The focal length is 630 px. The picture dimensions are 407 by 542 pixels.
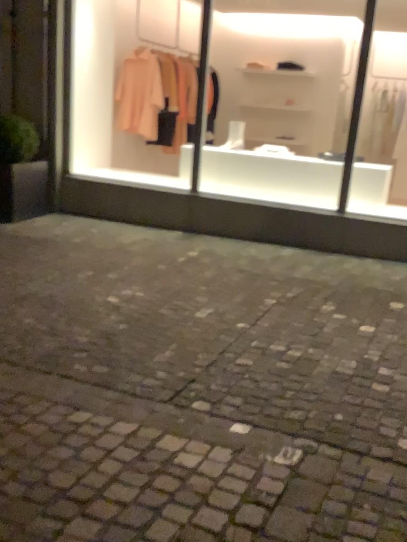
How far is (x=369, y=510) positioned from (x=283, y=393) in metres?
0.97

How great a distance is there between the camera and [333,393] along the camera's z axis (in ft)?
10.4

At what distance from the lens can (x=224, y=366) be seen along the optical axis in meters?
3.43

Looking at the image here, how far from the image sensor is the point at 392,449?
2.67 metres

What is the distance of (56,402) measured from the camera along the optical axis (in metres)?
2.93

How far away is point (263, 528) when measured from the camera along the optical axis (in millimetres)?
2108

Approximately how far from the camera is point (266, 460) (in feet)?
8.32

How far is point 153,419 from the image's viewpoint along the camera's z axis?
2.83 meters

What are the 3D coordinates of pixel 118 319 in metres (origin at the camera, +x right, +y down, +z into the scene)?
(-0.54, 0.31, 4.02)

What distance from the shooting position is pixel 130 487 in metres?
2.29

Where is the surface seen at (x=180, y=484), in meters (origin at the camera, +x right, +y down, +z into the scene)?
(-0.09, 0.79, 2.33)

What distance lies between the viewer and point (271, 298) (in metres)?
4.54

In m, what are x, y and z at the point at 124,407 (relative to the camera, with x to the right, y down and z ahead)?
(-0.36, 0.63, 2.92)
